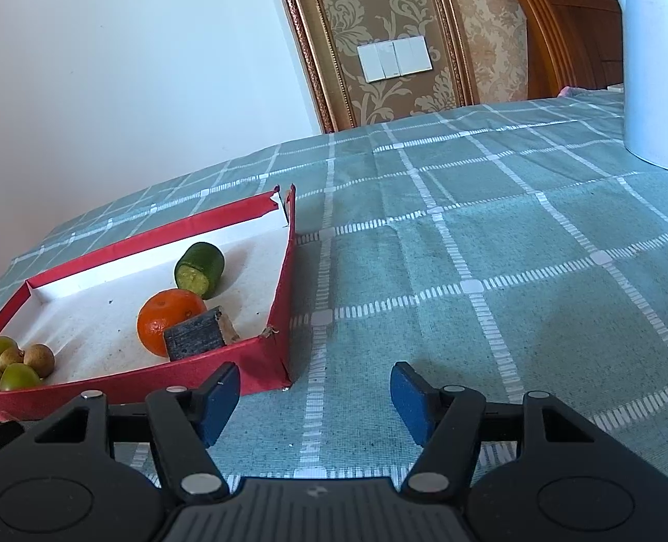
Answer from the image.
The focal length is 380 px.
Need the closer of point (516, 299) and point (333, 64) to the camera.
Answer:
point (516, 299)
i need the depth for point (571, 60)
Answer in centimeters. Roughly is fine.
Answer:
80
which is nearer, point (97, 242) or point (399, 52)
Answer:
point (97, 242)
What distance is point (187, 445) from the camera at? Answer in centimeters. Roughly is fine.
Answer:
7
